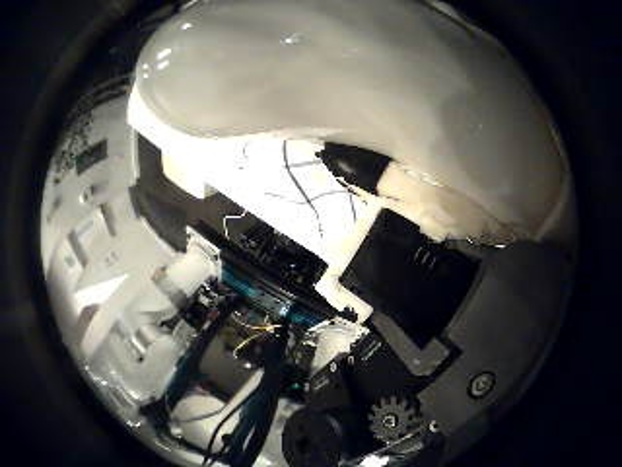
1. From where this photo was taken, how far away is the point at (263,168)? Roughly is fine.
Roughly 26 centimetres
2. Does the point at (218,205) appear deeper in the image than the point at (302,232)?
Yes
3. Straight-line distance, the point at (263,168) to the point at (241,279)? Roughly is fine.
Roughly 30 centimetres
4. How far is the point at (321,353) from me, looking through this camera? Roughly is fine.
Roughly 33 centimetres
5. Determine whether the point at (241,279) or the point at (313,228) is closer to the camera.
The point at (313,228)
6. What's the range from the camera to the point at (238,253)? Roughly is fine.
Roughly 36 centimetres
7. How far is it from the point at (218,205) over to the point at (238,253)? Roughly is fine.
Roughly 106 centimetres
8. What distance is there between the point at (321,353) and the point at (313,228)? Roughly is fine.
Roughly 34 centimetres
